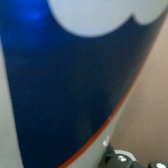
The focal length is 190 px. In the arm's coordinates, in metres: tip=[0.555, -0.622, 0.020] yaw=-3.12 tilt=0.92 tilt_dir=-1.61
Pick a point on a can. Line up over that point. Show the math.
Can: pixel (61, 59)
Spot straight below the gripper: (45, 153)
Offset right in the picture ≈ 0.005 m
Offset up in the picture ≈ -0.021 m (as if seen from straight overhead; perspective puts the point's pixel above the landing spot)
Picture right, in the arm's axes = (cos(yaw), sin(yaw)) = (cos(-3.12), sin(-3.12)) = (-1.000, -0.022)
Picture up, in the arm's axes = (-sin(yaw), cos(yaw)) = (0.022, -1.000)
Move = offset right × picture right + offset up × picture up = 0.005 × (-1.000, -0.022) + (-0.021) × (0.022, -1.000) = (-0.005, 0.021) m
Target = tip + move = (0.555, -0.622) + (-0.005, 0.021) = (0.550, -0.601) m
Distance to move = √((-0.005)² + 0.021²) = 0.022 m
Lined up before the move (within 0.02 m)? 0.022 ≥ 0.02, so no
